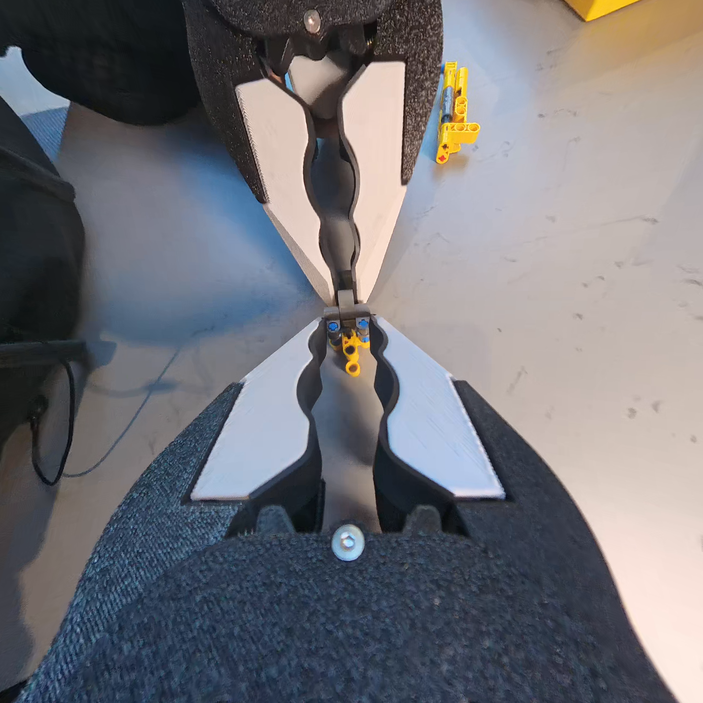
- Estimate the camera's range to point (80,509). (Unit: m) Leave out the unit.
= 0.162
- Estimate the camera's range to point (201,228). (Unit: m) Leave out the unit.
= 0.204
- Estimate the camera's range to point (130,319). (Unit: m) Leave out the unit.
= 0.190
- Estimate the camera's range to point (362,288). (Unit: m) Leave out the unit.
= 0.154
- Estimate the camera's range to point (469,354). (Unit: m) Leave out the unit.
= 0.163
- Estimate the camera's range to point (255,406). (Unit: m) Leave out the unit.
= 0.085
